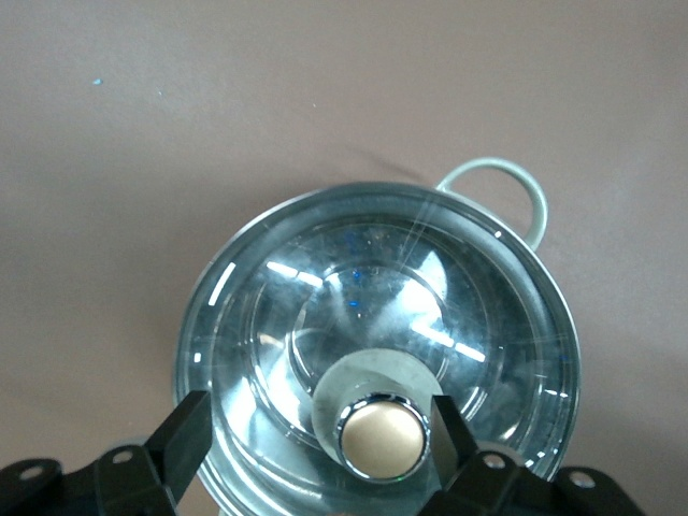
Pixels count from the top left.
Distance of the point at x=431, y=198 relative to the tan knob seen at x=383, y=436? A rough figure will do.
About 125 mm, straight-line.
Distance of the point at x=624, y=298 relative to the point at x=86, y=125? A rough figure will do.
About 502 mm, straight-line.
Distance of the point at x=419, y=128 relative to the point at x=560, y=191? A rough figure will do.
About 136 mm, straight-line.
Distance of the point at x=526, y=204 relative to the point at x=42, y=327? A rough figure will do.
About 452 mm, straight-line.
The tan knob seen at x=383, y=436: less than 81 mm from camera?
No
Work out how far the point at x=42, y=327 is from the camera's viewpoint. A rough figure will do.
The depth is 380 mm.
